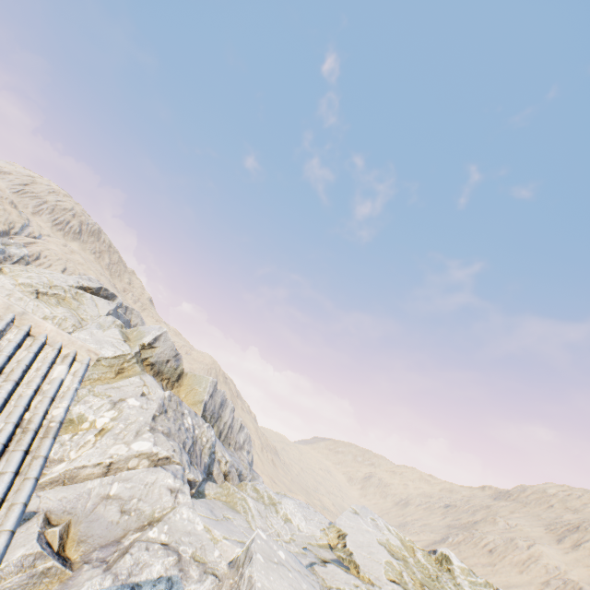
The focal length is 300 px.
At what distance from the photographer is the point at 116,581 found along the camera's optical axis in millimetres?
7797

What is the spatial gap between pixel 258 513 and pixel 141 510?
7.82 meters

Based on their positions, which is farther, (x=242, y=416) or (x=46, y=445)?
(x=242, y=416)

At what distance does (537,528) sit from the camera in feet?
228

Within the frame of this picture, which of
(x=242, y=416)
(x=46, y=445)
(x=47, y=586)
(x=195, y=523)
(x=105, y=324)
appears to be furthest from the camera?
(x=242, y=416)

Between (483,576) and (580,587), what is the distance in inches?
496

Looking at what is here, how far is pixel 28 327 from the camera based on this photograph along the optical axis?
3.32 metres

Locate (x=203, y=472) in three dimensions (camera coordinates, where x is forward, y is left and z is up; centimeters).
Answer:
(1798, 559, -1082)

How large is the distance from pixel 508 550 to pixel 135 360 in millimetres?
75133

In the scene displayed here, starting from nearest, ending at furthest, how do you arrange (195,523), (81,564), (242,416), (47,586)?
(47,586)
(81,564)
(195,523)
(242,416)

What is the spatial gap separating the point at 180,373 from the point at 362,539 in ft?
62.1

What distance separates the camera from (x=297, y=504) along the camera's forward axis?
58.2 feet

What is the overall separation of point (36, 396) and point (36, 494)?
37.1ft

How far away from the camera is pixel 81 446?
484 inches

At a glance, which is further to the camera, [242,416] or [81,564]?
[242,416]

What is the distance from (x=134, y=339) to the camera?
24.7m

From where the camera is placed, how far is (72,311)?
88.9ft

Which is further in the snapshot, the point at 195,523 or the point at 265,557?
the point at 195,523

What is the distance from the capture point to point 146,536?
9.16m

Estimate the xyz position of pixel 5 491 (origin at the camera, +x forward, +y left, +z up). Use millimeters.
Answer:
(2432, 2390, -1622)

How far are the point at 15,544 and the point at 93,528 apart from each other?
192cm

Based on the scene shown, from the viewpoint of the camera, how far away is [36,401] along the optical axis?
305 centimetres

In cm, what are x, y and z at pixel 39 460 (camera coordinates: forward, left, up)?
(276, 239, -155)
